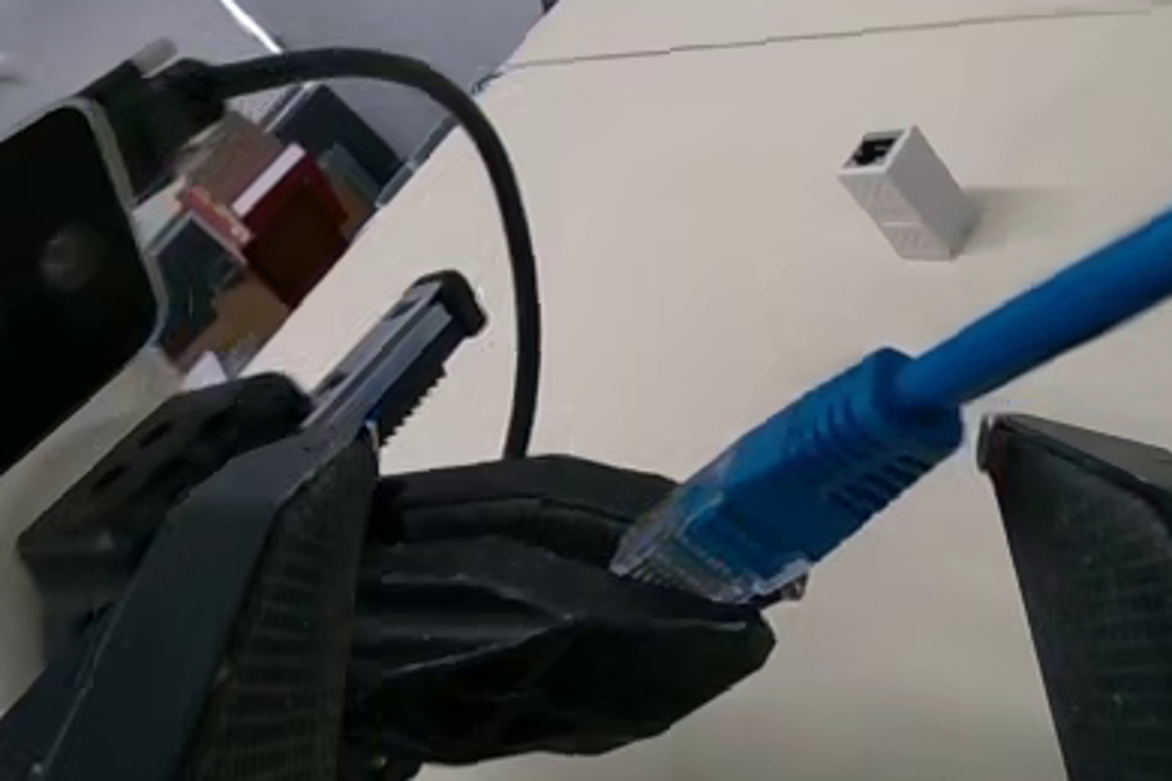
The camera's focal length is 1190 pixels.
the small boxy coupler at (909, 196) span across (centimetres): 2.3
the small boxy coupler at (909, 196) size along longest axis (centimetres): 4.1
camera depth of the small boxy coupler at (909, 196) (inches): 12.0
